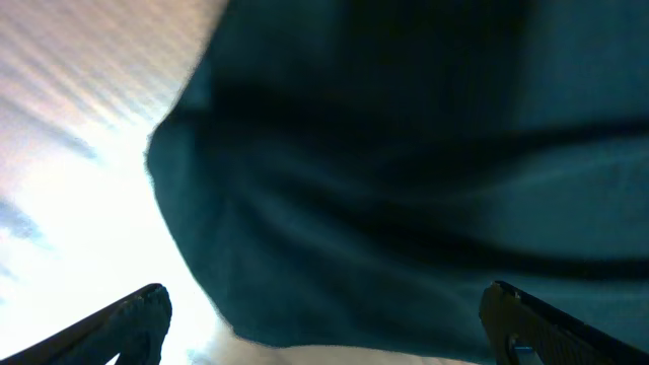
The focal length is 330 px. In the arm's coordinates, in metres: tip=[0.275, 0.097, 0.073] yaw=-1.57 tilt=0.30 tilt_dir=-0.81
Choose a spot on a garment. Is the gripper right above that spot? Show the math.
Garment: at (400, 148)
Spot straight below the gripper: (290, 207)
Offset right in the picture ≈ 0.060 m
Offset up in the picture ≈ 0.030 m
Picture right, in the arm's axes = (cos(yaw), sin(yaw)) = (cos(-1.57), sin(-1.57)) = (0.001, -1.000)
Picture up, in the arm's axes = (-sin(yaw), cos(yaw)) = (1.000, 0.001)
Move = offset right · picture right + offset up · picture up = 0.060 · (0.001, -1.000) + 0.030 · (1.000, 0.001) = (0.030, -0.060) m
Target = tip + move = (0.275, 0.097) + (0.030, -0.060) = (0.305, 0.037) m
Length of the move = √(0.030² + (-0.060)²) = 0.067 m
Lined up (within 0.02 m)? 0.067 ≥ 0.02, so no
